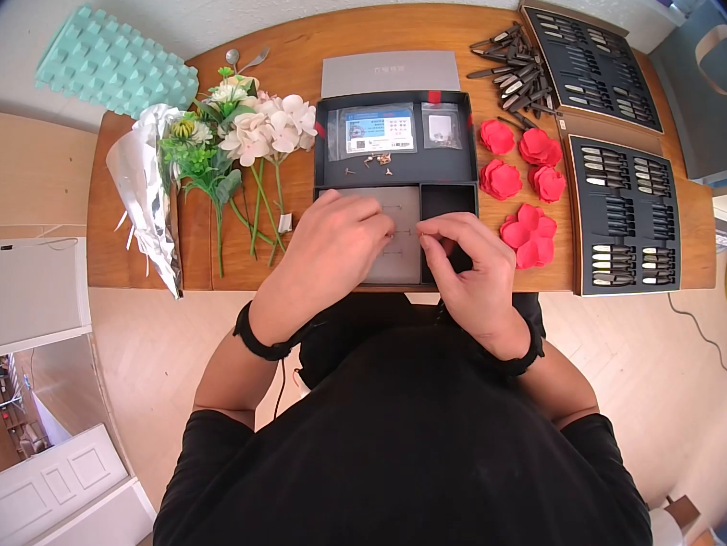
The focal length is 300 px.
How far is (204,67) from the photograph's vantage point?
40.8 cm

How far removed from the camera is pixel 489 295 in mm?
254

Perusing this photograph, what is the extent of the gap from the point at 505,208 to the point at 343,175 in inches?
8.63

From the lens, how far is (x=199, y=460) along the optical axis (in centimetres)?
22.3

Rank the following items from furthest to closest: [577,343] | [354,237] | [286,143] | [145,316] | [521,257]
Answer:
[145,316] > [577,343] > [521,257] > [286,143] > [354,237]

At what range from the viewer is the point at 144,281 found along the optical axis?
0.46m

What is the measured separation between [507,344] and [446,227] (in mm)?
146

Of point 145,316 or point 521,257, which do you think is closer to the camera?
point 521,257

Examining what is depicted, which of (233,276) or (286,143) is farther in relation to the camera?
(233,276)

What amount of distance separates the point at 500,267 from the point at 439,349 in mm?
180

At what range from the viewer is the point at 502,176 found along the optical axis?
1.092ft

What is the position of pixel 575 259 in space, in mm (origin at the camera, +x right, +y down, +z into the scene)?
(289, -20, 327)

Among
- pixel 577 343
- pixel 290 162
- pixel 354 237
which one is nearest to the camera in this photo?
pixel 354 237

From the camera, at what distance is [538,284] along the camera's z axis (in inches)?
13.71

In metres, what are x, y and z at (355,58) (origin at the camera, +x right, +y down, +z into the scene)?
(-0.011, -0.302, 0.337)

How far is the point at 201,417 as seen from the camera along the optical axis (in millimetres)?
298

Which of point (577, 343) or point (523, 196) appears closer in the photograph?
point (523, 196)

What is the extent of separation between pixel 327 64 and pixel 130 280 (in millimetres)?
544

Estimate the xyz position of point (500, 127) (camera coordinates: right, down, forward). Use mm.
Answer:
(181, -193, 328)

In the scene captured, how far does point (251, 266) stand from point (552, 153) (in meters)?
0.46

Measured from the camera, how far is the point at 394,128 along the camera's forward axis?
36.5cm

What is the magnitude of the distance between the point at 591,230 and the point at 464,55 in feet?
1.02

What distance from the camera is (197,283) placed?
44.1 cm
